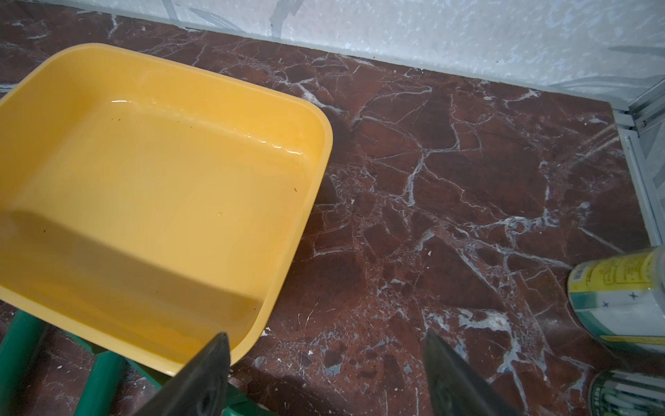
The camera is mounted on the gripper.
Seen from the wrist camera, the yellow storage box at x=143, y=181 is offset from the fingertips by nine inches left.
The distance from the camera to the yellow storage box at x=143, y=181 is eleven inches.
